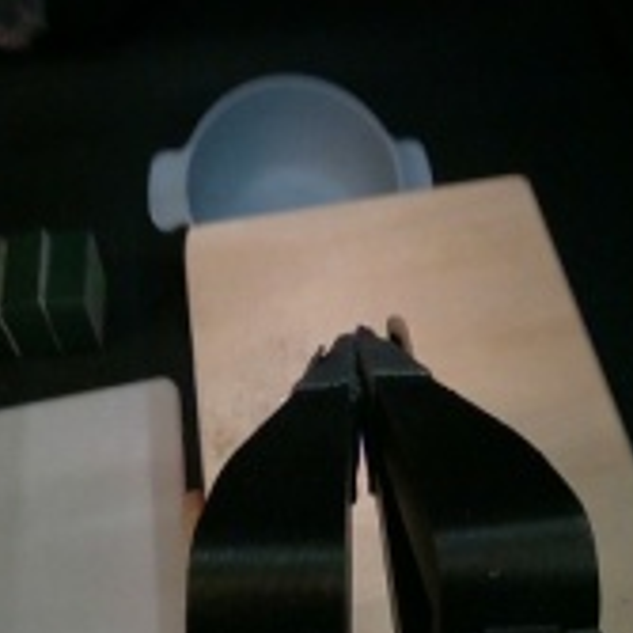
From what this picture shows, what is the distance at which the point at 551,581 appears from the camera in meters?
0.072

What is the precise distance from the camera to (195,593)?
73 mm

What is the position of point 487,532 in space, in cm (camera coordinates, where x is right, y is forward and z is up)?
(2.1, 7.3, -2.0)

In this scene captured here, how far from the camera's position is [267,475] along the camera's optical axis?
0.085 m

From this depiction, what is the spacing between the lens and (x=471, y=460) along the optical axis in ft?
0.280

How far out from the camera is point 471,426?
9.3 centimetres

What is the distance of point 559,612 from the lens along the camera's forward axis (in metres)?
0.072

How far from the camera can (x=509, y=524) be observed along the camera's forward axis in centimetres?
7.4

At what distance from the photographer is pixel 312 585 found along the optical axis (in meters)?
0.072

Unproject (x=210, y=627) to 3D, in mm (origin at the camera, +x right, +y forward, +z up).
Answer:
(-13, 72, -28)

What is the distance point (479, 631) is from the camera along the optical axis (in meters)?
0.072
